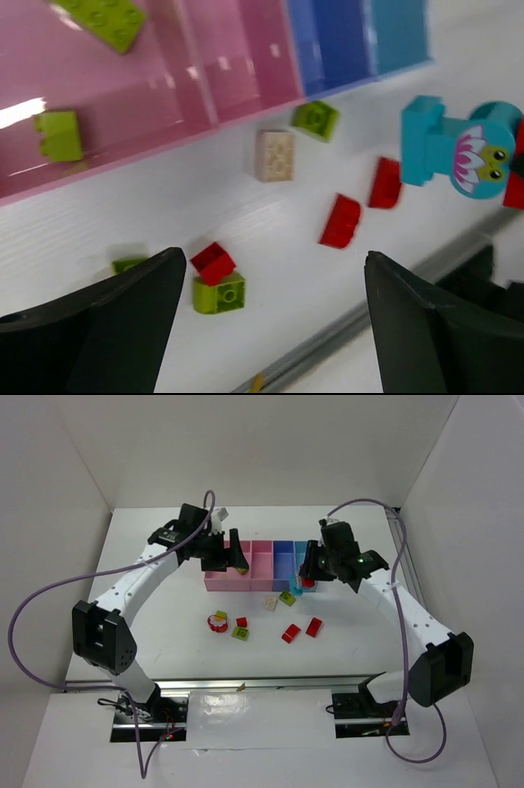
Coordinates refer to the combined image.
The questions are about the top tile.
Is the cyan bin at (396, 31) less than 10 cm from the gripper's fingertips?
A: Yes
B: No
B
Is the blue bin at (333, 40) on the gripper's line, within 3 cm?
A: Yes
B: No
B
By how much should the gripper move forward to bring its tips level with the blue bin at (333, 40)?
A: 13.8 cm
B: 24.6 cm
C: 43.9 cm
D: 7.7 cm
B
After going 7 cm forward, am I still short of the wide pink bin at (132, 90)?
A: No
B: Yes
B
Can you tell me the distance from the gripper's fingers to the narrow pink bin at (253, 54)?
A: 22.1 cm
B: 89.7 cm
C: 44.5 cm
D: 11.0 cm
A
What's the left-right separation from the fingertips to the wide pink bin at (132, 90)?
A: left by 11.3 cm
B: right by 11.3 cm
A
